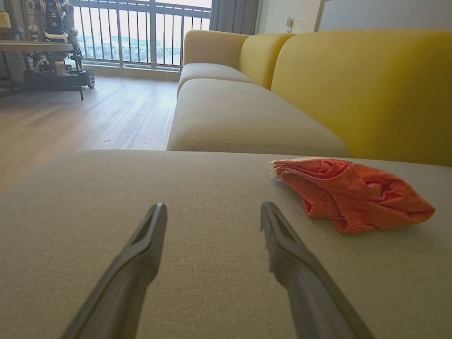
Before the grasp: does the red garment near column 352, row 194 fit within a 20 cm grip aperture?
yes
